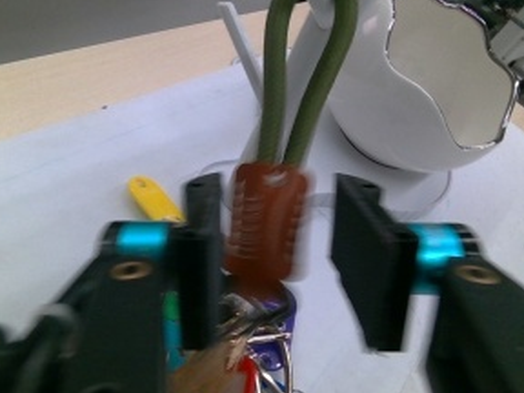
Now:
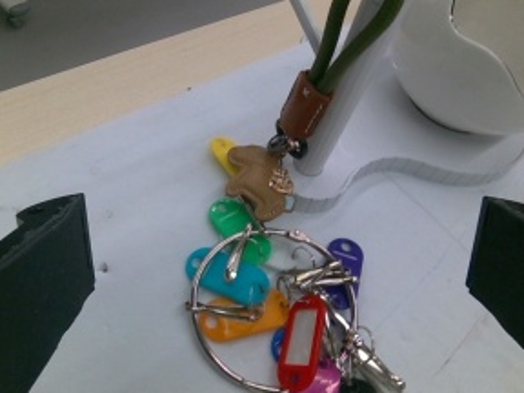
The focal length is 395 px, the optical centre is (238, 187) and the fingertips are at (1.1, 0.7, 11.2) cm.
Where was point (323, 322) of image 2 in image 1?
[253, 387]
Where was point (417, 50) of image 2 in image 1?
[351, 81]
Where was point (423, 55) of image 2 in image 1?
[357, 88]
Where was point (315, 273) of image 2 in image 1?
[245, 329]
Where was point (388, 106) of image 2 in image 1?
[319, 136]
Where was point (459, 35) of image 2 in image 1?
[394, 71]
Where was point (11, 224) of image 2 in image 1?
out of view
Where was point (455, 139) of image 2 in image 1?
[385, 174]
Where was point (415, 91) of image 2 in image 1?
[347, 123]
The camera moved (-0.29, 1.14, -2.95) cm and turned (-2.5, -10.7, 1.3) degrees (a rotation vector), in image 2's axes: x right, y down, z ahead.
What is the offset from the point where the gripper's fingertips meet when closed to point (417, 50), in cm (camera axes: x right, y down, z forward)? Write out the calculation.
Same point in image 1: (351, 81)
Lens distortion: small, but the shift is too small to rely on once the turn is undone
Depth ~ 25.7 cm
Right of the camera = (x - centre x) * depth / focal length = (417 - 238) * 25.7 / 395 = 11.6 cm
Down from the camera = (y - centre y) * depth / focal length = (50 - 187) * 25.7 / 395 = -8.9 cm
From the fingertips = (right, down, depth) - fingertips = (11.6, -8.9, 25.7) - (1.1, 0.7, 11.2) = (10.5, -9.6, 14.5) cm
If I closed now, would that point be between the fingertips? no
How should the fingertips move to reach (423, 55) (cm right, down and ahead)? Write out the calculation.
Same point in image 1: (357, 88)
Lens distortion: small
Corrected for the turn = (357, 88) rotated by (2.5, 10.7, -1.3) degrees = (443, 57)
Shift in x = 443 - 423 = 20 px
Pixels from centre = 443 - 238 = 205 px
Depth = (focal length * move right - pixels from centre * move ahead) / shift = (395 * (-0.29) - 205 * (-2.95)) / 20 = (-114.55 - (-604.75)) / 20 = 490.2 / 20 = 24.5 cm
Right of the camera = (x - centre x) * depth / focal length = (423 - 238) * 24.5 / 395 = 11.5 cm
Down from the camera = (y - centre y) * depth / focal length = (55 - 187) * 24.5 / 395 = -8.2 cm
From the fingertips = (right, down, depth) - fingertips = (11.5, -8.2, 24.5) - (1.1, 0.7, 11.2) = (10.4, -8.9, 13.3) cm
If I closed now, would that point be between the fingertips? no
